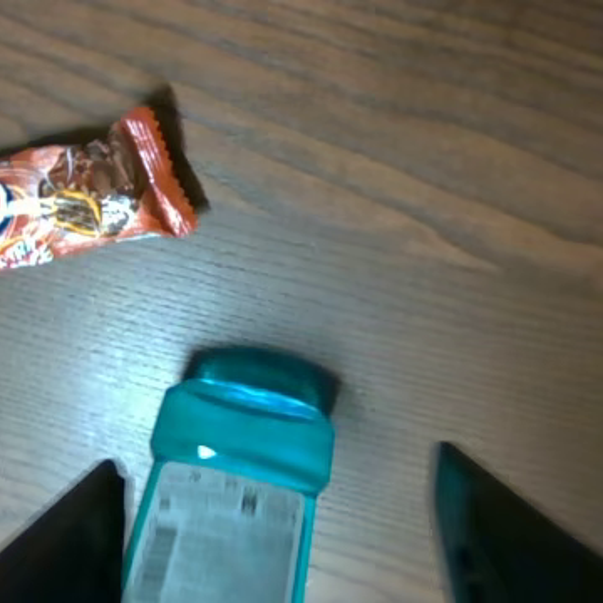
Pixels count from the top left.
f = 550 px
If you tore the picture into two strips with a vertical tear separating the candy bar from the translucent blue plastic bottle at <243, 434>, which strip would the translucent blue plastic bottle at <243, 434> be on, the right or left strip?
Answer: right
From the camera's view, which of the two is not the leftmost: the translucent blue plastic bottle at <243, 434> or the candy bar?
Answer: the translucent blue plastic bottle
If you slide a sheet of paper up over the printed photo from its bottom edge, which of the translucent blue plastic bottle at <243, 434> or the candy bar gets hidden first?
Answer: the translucent blue plastic bottle
